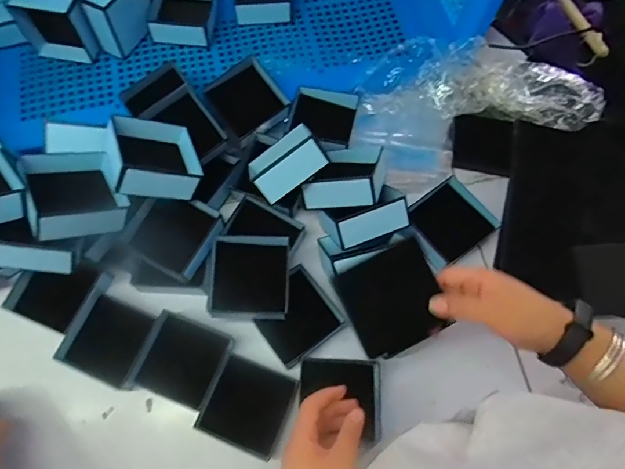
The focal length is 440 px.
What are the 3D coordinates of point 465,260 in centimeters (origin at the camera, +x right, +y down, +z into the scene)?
(22.8, 3.9, 67.5)

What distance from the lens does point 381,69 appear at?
0.697 m

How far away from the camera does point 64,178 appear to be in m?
0.525

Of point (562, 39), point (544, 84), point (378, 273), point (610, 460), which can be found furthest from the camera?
point (562, 39)

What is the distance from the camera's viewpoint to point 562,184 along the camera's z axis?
736 mm

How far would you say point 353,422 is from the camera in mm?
393

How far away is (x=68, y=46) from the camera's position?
0.732m

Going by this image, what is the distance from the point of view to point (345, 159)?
64.0cm

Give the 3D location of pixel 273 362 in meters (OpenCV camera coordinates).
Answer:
(-0.050, 0.162, 0.555)

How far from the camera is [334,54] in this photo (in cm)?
76.0

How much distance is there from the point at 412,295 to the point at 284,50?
51.0cm

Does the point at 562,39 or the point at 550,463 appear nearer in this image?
the point at 550,463

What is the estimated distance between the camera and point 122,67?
729 millimetres

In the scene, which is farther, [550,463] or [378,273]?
[378,273]

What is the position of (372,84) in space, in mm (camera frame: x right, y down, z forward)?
(92, -233, 697)

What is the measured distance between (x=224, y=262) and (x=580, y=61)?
0.696m

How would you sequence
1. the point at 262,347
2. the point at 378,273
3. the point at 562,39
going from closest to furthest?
the point at 378,273
the point at 262,347
the point at 562,39

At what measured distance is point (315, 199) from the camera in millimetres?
588

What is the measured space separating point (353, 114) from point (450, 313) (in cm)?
39.2

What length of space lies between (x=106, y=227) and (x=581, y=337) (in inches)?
19.49

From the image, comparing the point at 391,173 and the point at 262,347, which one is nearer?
the point at 262,347

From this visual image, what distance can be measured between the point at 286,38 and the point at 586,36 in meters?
0.495

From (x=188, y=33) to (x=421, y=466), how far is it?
0.707 meters
